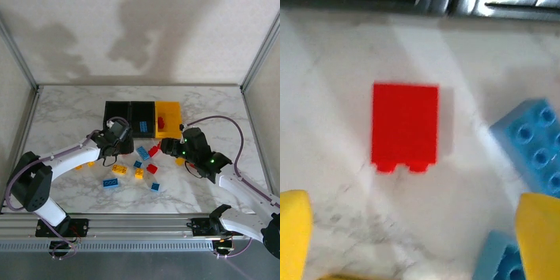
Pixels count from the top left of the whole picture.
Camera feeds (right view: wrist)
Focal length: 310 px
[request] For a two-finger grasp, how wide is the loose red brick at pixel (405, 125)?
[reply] approximately 3.1 centimetres
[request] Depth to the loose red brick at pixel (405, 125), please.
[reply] approximately 14.6 centimetres
